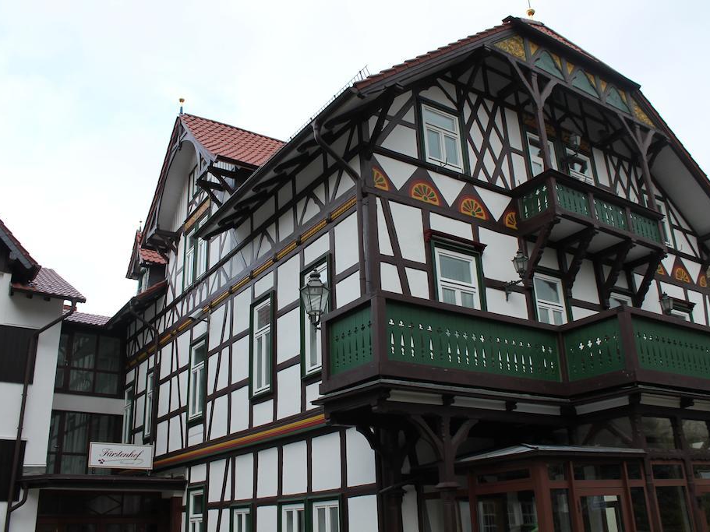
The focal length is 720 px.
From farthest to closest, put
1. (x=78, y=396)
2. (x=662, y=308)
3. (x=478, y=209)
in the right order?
(x=78, y=396) → (x=662, y=308) → (x=478, y=209)

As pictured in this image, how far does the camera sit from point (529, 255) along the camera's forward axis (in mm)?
13116

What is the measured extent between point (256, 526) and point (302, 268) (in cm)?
501

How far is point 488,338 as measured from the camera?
10058 millimetres

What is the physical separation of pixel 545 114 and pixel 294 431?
8352mm

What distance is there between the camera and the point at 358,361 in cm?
924

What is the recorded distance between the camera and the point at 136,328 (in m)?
23.0

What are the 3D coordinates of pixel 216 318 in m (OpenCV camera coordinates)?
(-3.29, 1.24, 17.09)

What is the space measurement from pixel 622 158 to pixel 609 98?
2.20m

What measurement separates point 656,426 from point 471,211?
4557 millimetres

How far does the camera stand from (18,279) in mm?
17913

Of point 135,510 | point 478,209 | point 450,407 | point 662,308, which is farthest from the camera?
point 135,510

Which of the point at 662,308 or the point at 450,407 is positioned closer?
the point at 450,407

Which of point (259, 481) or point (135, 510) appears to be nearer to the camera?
point (259, 481)

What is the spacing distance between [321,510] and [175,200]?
12379 millimetres

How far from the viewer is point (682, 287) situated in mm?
16620

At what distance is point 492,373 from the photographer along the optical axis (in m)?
9.91

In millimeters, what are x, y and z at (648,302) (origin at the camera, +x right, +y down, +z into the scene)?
(6303, 786, 15413)

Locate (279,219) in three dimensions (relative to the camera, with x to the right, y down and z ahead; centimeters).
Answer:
(-154, -95, 1468)

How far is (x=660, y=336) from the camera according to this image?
35.1 ft

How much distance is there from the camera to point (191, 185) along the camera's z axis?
2058 cm

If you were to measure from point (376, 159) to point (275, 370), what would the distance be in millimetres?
4586
